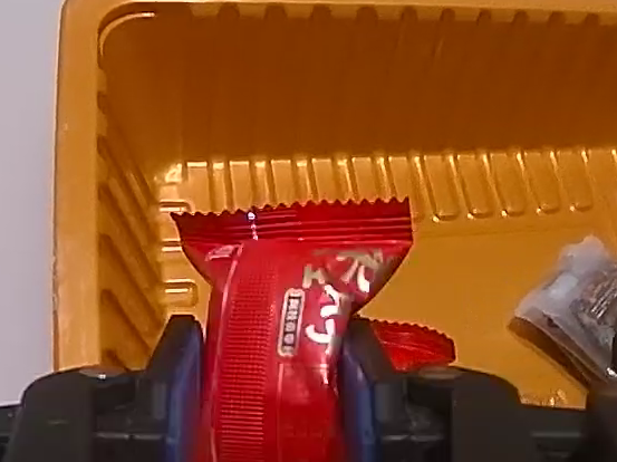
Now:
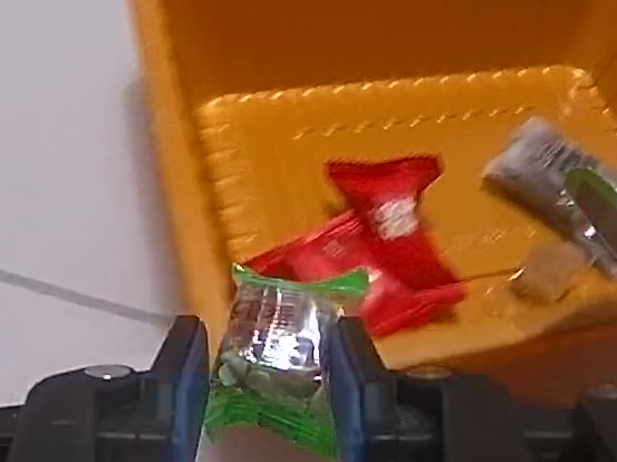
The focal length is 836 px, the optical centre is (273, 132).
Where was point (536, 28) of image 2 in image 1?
[609, 101]
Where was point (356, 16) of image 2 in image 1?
[375, 74]
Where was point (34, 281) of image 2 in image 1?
out of view
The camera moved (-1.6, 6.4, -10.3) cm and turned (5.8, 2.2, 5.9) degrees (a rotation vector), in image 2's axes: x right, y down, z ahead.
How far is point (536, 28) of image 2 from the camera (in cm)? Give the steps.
Same point in image 1: (609, 101)
Lens distortion: too large to triangulate
Depth by eye ≈ 43.5 cm
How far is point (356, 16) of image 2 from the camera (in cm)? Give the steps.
Same point in image 1: (375, 74)
Lens distortion: small
With the camera's turn undone = (375, 74) rotated by (-5.8, -2.2, -5.9) degrees = (340, 150)
Shift in y = 150 - 16 = 134 px
Pixels from centre = 150 - 132 = 18 px
Depth = (focal length * move down - pixels from centre * move ahead) / shift = (836 * 6.4 - 18 * (-10.3)) / 134 = (5350.4 - (-185.4)) / 134 = 5535.8 / 134 = 41.3 cm
